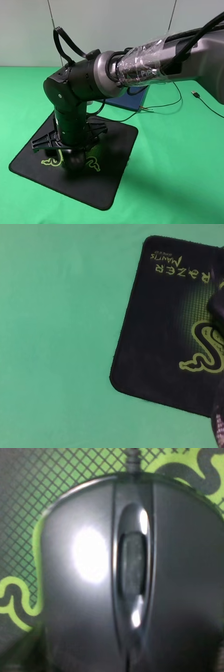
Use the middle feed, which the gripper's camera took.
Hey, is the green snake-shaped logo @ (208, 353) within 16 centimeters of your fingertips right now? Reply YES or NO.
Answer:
NO.
